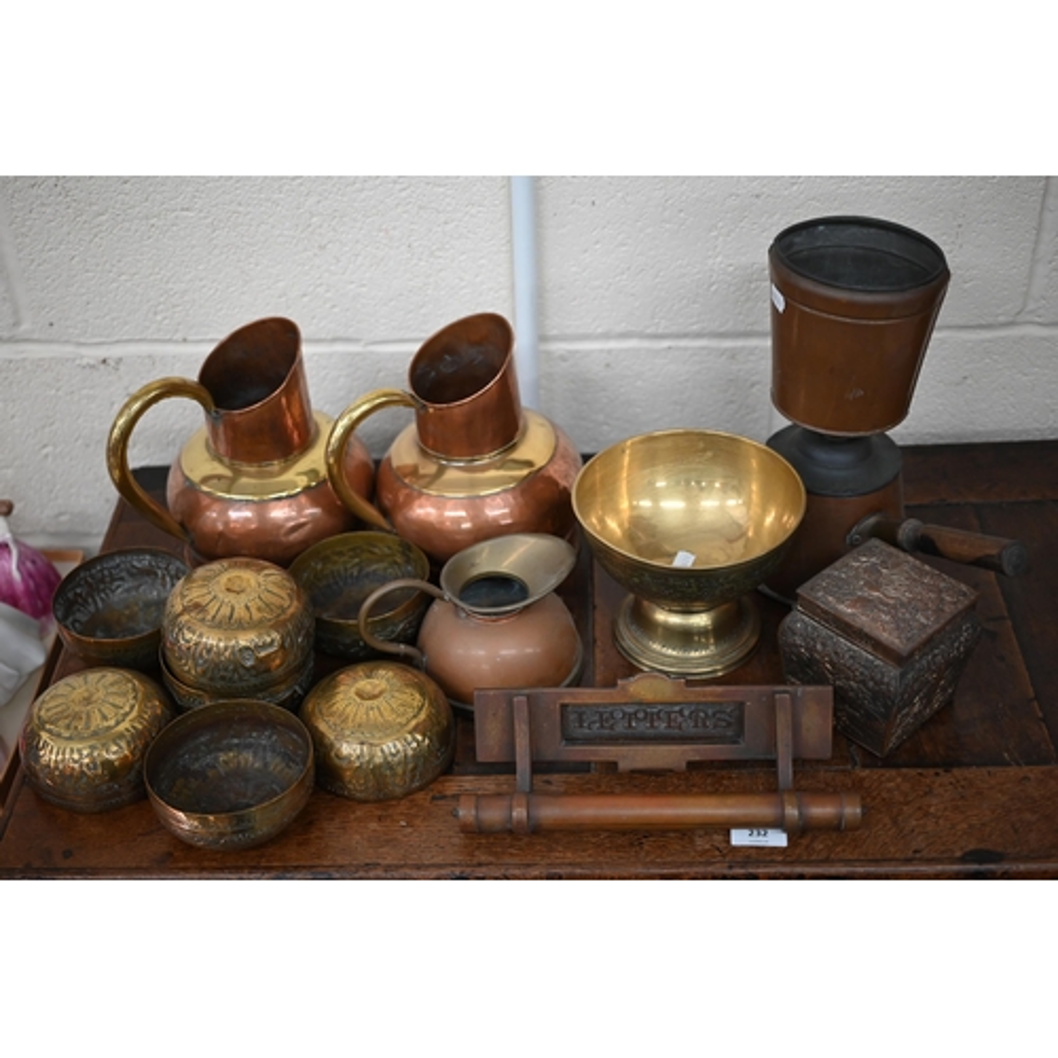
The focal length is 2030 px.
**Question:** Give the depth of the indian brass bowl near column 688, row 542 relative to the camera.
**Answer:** about 1.75 metres

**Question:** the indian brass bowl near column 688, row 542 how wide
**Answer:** about 0.21 metres

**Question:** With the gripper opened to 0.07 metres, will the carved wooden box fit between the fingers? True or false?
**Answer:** false

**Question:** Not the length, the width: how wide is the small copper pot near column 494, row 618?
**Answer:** about 0.16 metres

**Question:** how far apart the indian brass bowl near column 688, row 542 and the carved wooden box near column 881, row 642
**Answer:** about 0.24 metres

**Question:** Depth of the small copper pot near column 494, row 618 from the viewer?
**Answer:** about 1.64 metres

